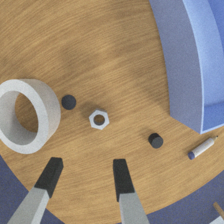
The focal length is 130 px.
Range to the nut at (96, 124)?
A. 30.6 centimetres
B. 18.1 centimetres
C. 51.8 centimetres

B

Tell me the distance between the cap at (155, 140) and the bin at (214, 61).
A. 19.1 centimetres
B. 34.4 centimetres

A

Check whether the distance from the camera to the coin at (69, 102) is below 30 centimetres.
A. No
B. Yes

B

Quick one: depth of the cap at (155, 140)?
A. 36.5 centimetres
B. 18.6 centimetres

B

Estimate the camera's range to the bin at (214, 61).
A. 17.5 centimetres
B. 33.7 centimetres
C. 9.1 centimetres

A

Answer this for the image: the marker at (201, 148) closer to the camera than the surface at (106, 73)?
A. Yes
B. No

B

